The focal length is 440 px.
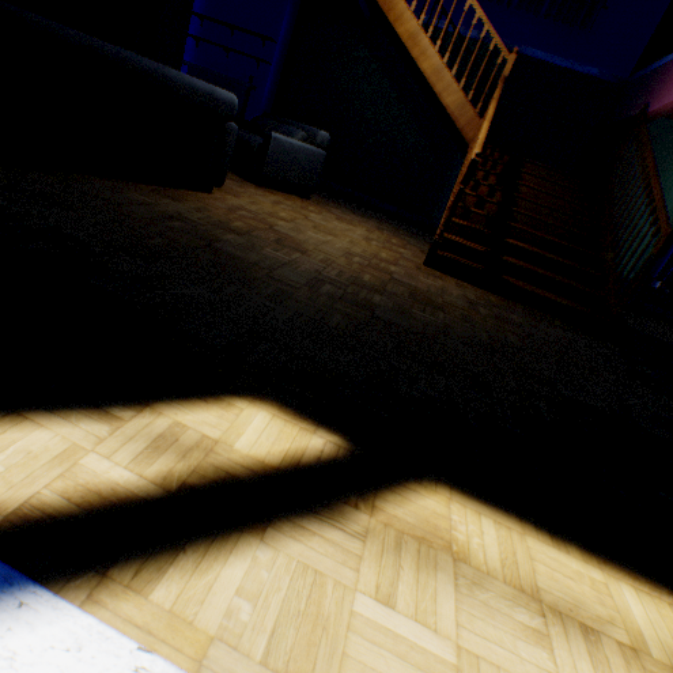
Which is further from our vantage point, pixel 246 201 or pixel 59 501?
pixel 246 201

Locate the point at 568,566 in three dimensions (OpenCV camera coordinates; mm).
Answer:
(710, 709, 1425)

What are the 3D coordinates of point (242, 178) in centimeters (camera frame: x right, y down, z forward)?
(-144, -238, 641)

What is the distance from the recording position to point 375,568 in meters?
1.13

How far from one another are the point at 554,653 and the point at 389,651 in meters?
0.45

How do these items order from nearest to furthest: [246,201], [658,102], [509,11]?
[246,201] < [658,102] < [509,11]

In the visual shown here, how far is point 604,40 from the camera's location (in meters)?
8.10

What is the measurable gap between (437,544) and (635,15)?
10312mm

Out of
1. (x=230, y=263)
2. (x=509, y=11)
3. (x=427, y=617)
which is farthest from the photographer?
(x=509, y=11)

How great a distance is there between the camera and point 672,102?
6.07 meters

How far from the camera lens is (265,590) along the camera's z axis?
0.96 m

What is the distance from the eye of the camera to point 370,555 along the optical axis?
3.81 ft

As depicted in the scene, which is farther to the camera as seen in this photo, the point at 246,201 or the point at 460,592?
the point at 246,201

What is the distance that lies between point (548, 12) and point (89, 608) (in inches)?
411

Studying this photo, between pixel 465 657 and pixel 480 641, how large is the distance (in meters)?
0.07

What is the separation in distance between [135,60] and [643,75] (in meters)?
8.08

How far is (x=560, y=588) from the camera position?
133 cm

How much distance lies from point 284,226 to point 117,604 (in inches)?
156

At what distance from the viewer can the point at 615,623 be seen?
1.29 m

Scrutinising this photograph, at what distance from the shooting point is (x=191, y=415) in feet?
4.49

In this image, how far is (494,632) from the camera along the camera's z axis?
1102mm

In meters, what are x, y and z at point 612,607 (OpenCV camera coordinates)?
(0.79, 0.78, 1.34)

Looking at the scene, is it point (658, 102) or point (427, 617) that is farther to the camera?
point (658, 102)
